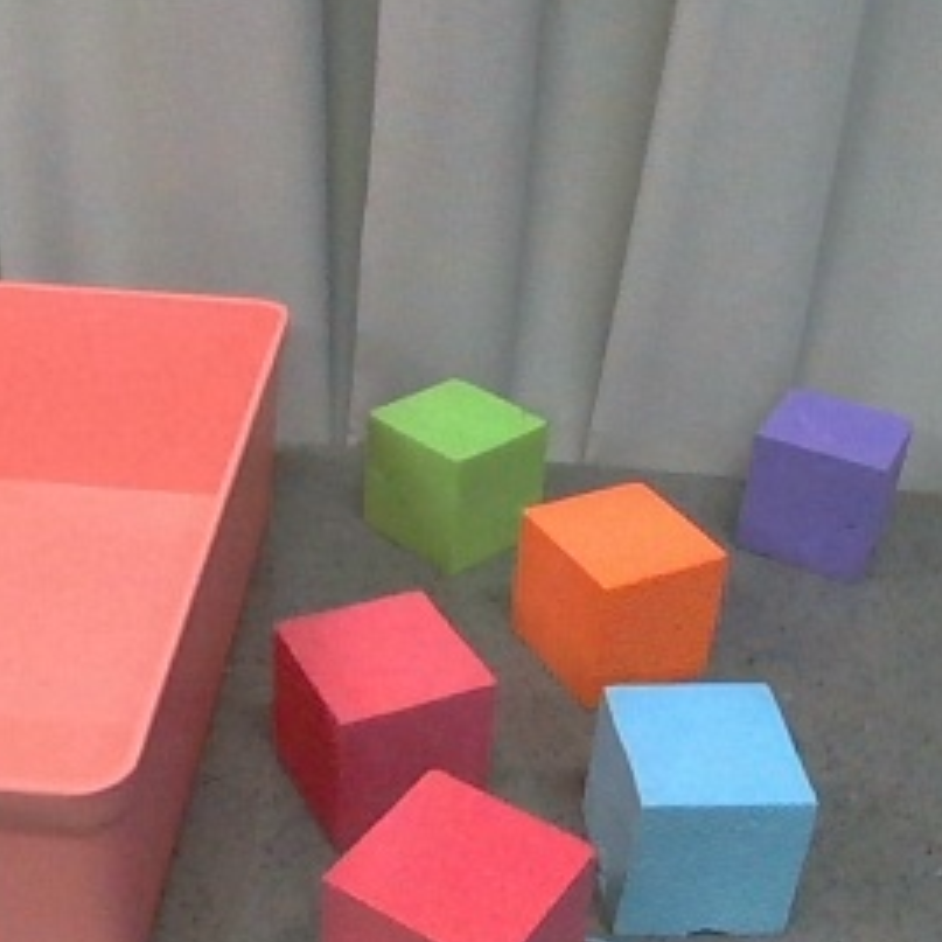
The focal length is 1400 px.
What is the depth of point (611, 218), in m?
0.683
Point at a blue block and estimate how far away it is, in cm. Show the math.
Pixel: (702, 803)
Opposite edges: (702, 684), (702, 929)
Apparent span = 929 - 684 = 245 px
True span ≈ 8.1 cm
Depth = focal length * true span / apparent span = 1400 * 8.1 / 245 = 46.3 cm
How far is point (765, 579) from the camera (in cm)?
64.9
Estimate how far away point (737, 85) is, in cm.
61.7
